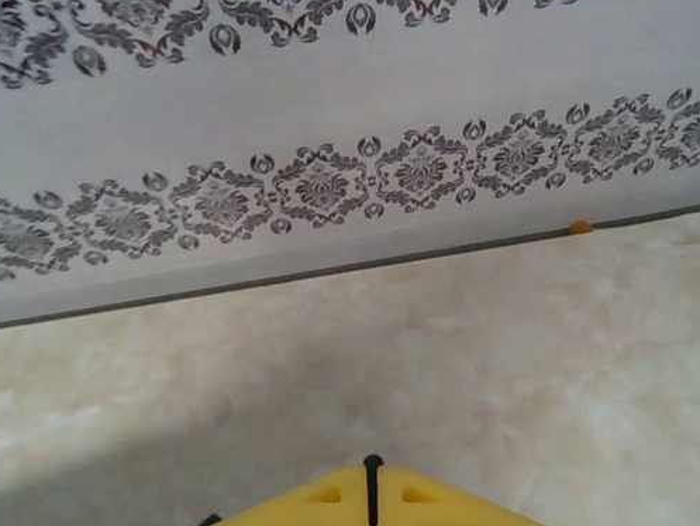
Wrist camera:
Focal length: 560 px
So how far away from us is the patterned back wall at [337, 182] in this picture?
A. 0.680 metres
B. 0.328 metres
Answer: B
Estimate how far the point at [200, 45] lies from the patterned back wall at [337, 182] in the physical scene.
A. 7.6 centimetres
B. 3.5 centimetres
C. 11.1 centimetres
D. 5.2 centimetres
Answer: C
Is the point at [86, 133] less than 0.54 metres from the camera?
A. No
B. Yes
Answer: B
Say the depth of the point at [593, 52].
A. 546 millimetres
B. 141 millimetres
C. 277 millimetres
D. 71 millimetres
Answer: C
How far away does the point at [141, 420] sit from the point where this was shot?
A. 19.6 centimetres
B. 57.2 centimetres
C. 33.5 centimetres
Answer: C
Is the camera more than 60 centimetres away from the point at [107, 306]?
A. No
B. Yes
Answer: A
